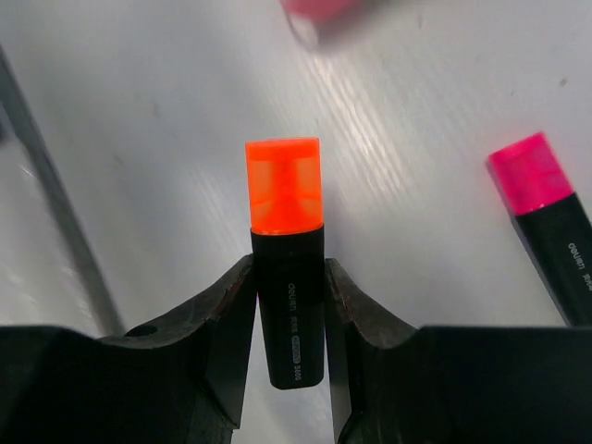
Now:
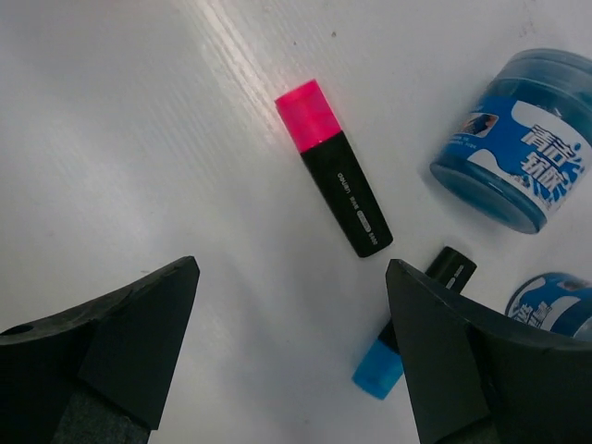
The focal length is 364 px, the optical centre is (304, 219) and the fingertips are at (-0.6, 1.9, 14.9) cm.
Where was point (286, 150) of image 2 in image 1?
[491, 211]
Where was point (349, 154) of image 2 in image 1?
[583, 222]
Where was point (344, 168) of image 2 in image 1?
[576, 238]
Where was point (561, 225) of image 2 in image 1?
out of view
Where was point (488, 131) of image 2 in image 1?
out of view
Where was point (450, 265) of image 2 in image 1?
out of view
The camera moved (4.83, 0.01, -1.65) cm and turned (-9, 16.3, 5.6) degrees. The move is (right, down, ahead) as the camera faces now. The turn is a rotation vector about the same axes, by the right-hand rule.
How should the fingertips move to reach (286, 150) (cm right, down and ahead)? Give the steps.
Same point in image 1: (491, 211)
Lens distortion: small
Corrected for the turn = (491, 211) rotated by (9, -16.3, -5.6) degrees = (372, 144)
Disparity in x = 372 - 286 = 86 px
Pixels from centre = 372 - 304 = 68 px
Depth = (focal length × move right - pixels from centre × move ahead) / disparity = (364 × 4.83 - 68 × (-1.65)) / 86 = (1758.12 - (-112.2)) / 86 = 1870.32 / 86 = 21.7 cm
Right of the camera = (x - centre x) × depth / focal length = (286 - 304) × 21.7 / 364 = -1.1 cm
Down from the camera = (y - centre y) × depth / focal length = (150 - 219) × 21.7 / 364 = -4.1 cm
Offset = (right, down, depth) - fingertips = (-1.1, -4.1, 21.7) - (-0.6, 1.9, 14.9) = (-0.5, -6.0, 6.8) cm
Is that point where the fingertips would close? no
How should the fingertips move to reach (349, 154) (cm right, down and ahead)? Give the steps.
Same point in image 1: (583, 222)
Lens distortion: small
Corrected for the turn = (583, 222) rotated by (9, -16.3, -5.6) degrees = (444, 149)
Disparity in x = 444 - 349 = 95 px
Pixels from centre = 444 - 304 = 140 px
Depth = (focal length × move right - pixels from centre × move ahead) / disparity = (364 × 4.83 - 140 × (-1.65)) / 95 = (1758.12 - (-231)) / 95 = 1989.12 / 95 = 20.9 cm
Right of the camera = (x - centre x) × depth / focal length = (349 - 304) × 20.9 / 364 = 2.6 cm
Down from the camera = (y - centre y) × depth / focal length = (154 - 219) × 20.9 / 364 = -3.7 cm
Offset = (right, down, depth) - fingertips = (2.6, -3.7, 20.9) - (-0.6, 1.9, 14.9) = (3.2, -5.6, 6.0) cm
Is that point where the fingertips would close? no
